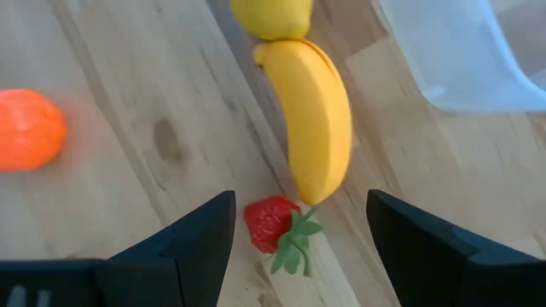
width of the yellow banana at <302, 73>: 3 cm
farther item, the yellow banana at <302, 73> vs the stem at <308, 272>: The stem
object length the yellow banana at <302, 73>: 8 cm
